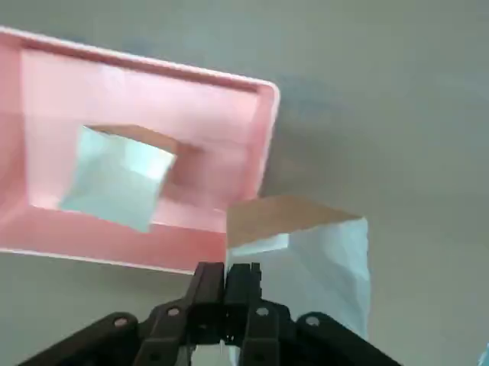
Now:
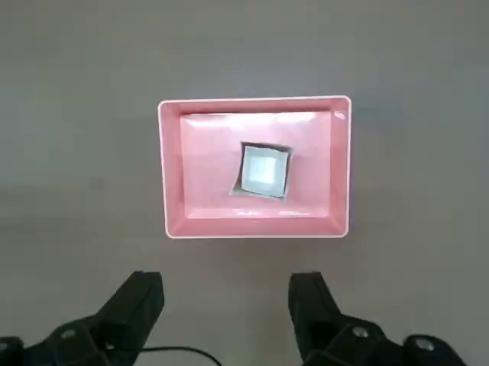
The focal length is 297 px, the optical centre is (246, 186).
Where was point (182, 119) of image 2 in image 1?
[24, 55]
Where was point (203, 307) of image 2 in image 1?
[51, 317]
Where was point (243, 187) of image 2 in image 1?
[76, 200]
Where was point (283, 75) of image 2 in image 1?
[193, 20]
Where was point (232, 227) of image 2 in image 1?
[84, 236]
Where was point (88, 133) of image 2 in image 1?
out of view
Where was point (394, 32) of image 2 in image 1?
out of view
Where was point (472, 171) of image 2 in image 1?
[411, 205]
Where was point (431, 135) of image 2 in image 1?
[377, 153]
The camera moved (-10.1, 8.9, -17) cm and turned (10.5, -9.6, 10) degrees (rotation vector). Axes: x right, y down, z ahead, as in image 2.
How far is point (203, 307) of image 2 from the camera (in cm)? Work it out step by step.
In image 1: (51, 317)
Lens distortion: small
Corrected for the turn = (51, 317) rotated by (-10.5, 9.6, -10) degrees = (129, 403)
Disparity in y = 403 - 307 = 96 px
Pixels from centre = 403 - 186 = 217 px
Depth = (focal length · move down - pixels from centre · move ahead) / disparity = (297 · 8.9 - 217 · (-17)) / 96 = (2643.3 - (-3689)) / 96 = 6332.3 / 96 = 66.0 cm
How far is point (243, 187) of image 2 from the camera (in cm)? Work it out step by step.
In image 1: (76, 200)
Lens distortion: small
Corrected for the turn = (76, 200) rotated by (-10.5, 9.6, -10) degrees = (142, 277)
Disparity in x = 142 - 243 = -101 px
Pixels from centre = 142 - 246 = -104 px
Depth = (focal length · move right - pixels from centre · move ahead) / disparity = (297 · (-10.1) - (-104) · (-17)) / (-101) = (-2999.7 - 1768) / (-101) = -4767.7 / (-101) = 47.2 cm
